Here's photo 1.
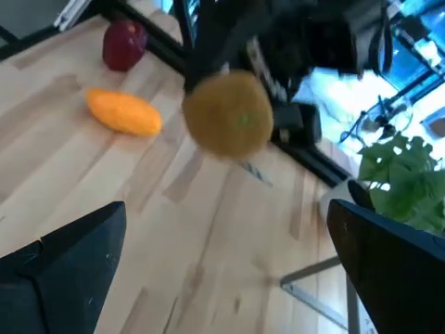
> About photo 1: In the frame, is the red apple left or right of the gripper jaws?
Left
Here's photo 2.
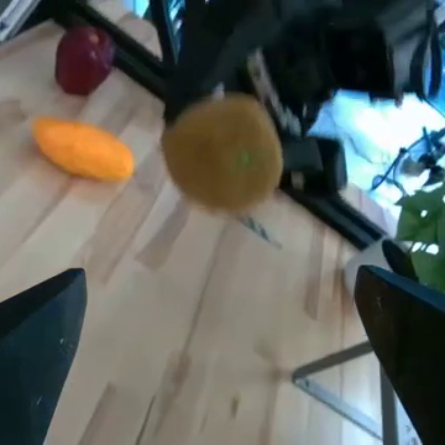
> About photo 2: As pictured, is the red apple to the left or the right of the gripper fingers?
Left
